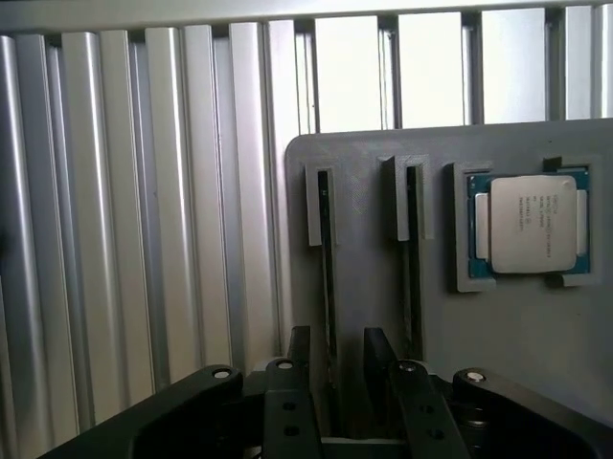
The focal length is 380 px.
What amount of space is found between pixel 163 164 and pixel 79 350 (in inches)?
4.09

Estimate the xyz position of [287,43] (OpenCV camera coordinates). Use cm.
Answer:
(-0.9, -9.2, 18.1)

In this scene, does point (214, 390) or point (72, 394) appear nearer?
point (214, 390)

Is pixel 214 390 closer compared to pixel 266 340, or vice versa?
pixel 214 390

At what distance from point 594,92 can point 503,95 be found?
0.147 ft

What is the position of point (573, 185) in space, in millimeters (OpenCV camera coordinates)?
(115, -21, 161)

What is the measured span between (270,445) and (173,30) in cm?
18.7

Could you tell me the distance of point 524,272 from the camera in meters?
0.164

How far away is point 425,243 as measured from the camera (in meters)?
0.177

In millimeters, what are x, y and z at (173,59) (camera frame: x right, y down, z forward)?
(-64, -85, 183)

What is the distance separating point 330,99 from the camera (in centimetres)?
18.2

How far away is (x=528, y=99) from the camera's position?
0.594 feet

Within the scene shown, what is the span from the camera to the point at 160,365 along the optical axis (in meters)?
0.190

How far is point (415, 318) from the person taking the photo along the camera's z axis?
0.570 ft

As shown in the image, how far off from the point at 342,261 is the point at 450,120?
86mm

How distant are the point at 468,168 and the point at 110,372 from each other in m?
0.198

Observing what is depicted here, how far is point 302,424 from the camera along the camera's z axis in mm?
78

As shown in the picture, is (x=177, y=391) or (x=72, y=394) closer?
(x=177, y=391)

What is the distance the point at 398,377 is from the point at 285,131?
0.410 feet

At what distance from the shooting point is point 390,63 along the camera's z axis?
183 mm

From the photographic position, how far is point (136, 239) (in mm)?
187
